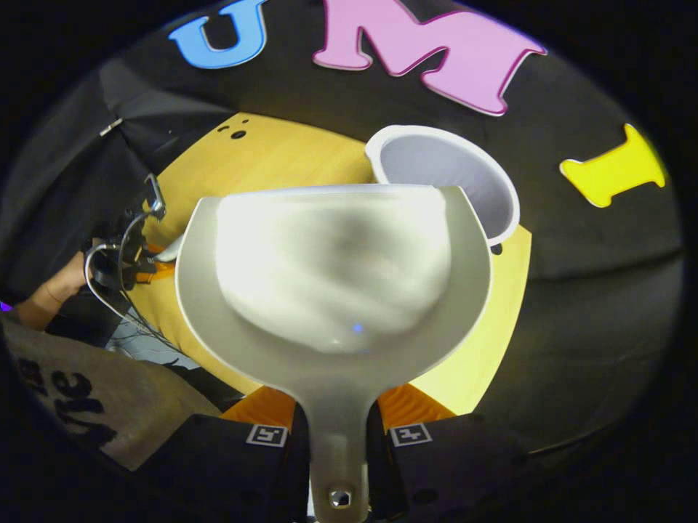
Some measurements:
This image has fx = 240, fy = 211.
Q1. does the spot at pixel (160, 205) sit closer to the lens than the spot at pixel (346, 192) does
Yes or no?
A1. No.

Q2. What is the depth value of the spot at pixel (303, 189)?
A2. Around 16.6 centimetres.

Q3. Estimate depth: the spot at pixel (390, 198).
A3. It's about 17.0 centimetres away.

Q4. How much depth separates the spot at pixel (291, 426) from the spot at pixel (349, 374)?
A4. I'd say 4.6 centimetres.

